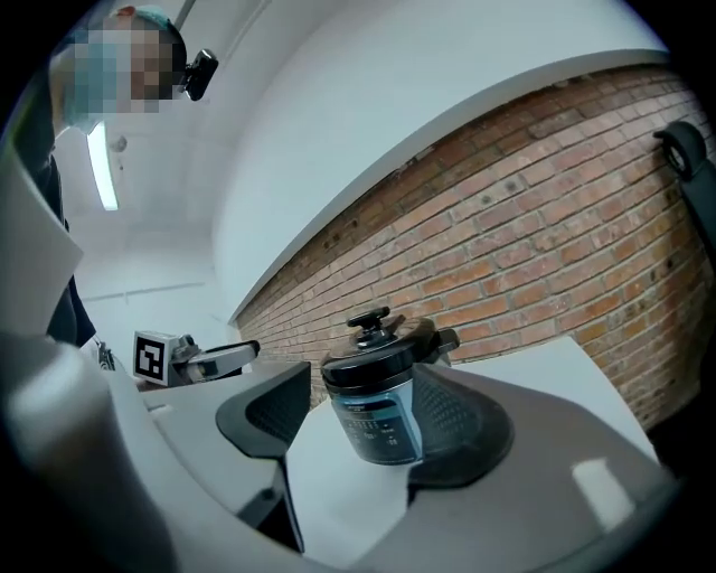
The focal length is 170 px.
Say which is more distant from the camera: the rice cooker at (380, 392) or point (443, 184).
point (443, 184)
Along the viewing direction, how far away is point (308, 161)? Use inches.
23.2 in
Find the depth of point (336, 139). Use inches.
19.6 in
Need depth of point (358, 226) from the camera. Use inches.
26.4 in
Estimate, in the real 3D scene, the distance from point (443, 184) to the rice cooker at (380, 392). Use inches.
22.6 in
Point (396, 392) vs point (273, 344): is the first one nearer the camera?
yes
